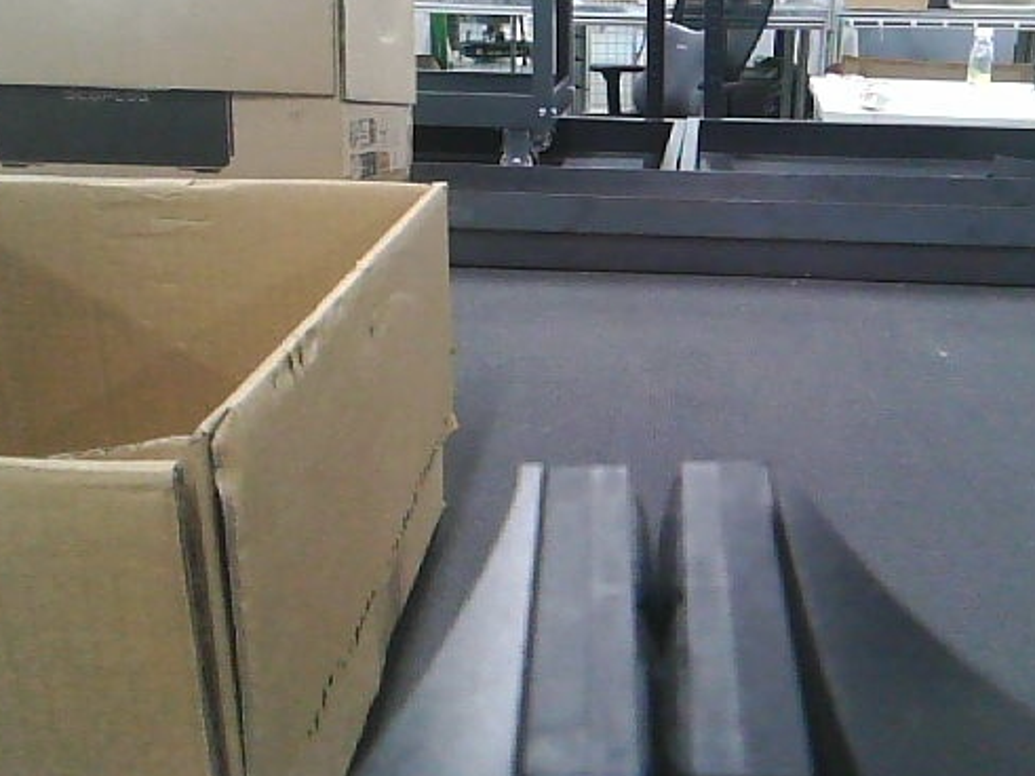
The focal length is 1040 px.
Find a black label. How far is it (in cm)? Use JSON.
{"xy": [36, 123], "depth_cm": 103.5}
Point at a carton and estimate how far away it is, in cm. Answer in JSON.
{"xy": [209, 386], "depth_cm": 61.9}
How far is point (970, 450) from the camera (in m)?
0.691
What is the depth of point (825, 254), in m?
0.991
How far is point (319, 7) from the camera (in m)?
1.006
